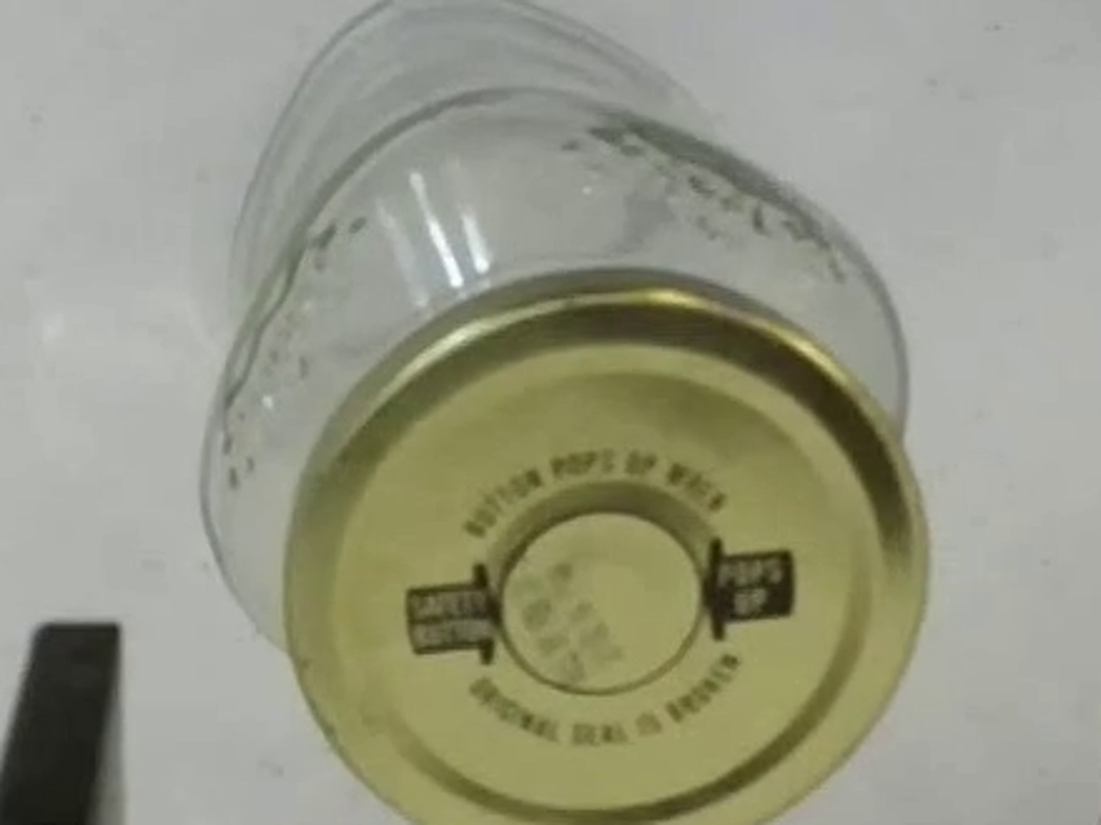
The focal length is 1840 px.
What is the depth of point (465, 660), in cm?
17.9
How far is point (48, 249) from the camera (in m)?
0.359
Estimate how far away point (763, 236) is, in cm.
20.3
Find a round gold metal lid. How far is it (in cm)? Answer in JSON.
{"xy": [603, 547], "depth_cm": 17.6}
